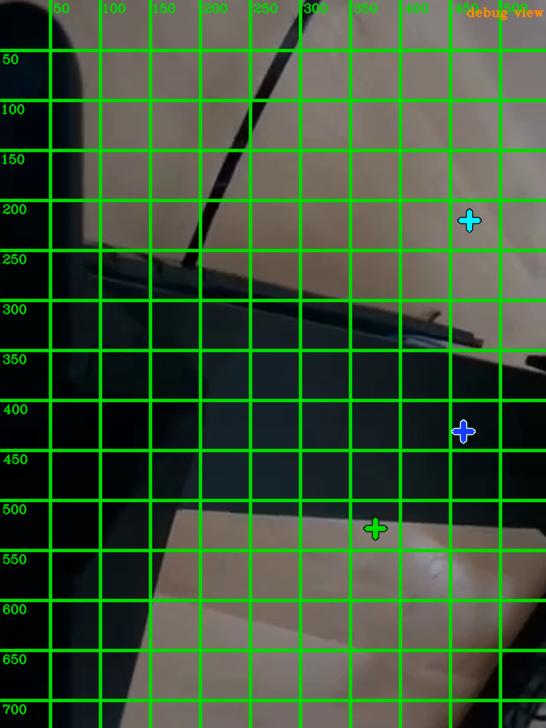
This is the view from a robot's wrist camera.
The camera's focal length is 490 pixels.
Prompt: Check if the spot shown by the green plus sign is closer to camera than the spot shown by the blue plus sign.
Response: no

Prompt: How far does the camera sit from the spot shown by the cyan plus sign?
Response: Somewhere near 0.263m.

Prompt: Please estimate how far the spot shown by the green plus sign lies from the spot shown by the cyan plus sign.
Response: Close to 0.186m.

